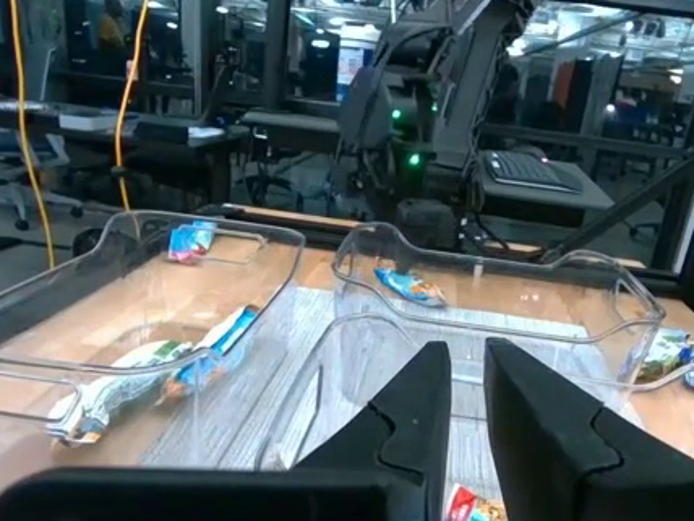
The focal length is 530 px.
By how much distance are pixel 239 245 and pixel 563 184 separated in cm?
68.4

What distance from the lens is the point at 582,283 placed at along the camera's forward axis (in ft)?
2.278

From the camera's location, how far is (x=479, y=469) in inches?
13.78

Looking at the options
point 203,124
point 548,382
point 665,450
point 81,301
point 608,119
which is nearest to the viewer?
point 665,450

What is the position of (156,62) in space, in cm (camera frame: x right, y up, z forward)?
(-120.4, 126.5, 350.6)

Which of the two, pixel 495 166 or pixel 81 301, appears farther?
pixel 495 166

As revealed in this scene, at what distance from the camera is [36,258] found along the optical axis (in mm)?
2981

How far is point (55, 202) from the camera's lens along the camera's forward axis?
11.739ft

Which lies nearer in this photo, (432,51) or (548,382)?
(548,382)

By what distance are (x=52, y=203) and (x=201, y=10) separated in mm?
1557

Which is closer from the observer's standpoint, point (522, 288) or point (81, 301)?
point (81, 301)

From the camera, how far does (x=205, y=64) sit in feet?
11.037

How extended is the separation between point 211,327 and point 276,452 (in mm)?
200

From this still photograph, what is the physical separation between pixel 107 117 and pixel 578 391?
229.7 centimetres

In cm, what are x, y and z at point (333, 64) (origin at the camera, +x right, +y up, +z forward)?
(-3.3, 52.1, 141.1)

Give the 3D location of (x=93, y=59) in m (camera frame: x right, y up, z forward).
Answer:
(-1.665, 1.331, 3.670)

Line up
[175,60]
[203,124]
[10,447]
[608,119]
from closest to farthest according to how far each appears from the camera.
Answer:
[10,447] → [203,124] → [608,119] → [175,60]

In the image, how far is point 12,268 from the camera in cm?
283.0

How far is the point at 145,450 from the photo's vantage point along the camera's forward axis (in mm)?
354

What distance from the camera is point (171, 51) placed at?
11.450 ft

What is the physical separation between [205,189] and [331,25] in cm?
103.2

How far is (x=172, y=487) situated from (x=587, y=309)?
0.682m

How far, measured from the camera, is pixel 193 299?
581 mm
